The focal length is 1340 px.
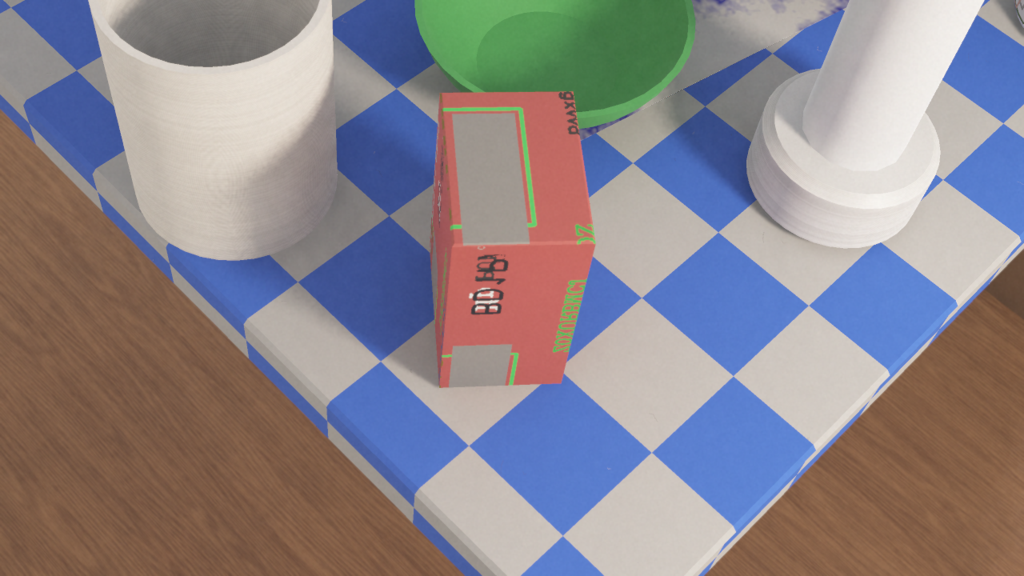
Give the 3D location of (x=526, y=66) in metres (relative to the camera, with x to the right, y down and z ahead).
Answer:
(0.006, -0.096, 0.579)

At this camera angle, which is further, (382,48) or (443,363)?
(382,48)

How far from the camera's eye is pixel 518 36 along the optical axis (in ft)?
1.928

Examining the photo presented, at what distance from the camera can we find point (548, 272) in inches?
17.11

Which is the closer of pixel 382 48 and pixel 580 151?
pixel 580 151

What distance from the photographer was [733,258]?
0.539m

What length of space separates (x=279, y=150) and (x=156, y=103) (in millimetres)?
47

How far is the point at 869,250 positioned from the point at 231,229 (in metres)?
0.254

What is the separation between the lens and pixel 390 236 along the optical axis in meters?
0.530

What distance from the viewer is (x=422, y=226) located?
1.750 feet

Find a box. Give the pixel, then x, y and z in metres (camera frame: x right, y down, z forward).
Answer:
(508,237), at (-0.001, -0.016, 0.420)

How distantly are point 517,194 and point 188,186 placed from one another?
0.417 feet

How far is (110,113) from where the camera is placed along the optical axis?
0.550 m

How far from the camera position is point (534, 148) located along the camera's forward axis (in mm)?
441

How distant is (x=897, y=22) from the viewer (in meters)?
0.459

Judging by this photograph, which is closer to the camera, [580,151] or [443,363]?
[580,151]

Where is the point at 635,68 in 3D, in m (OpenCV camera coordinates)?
(0.053, -0.094, 0.576)

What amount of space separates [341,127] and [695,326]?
6.61 inches
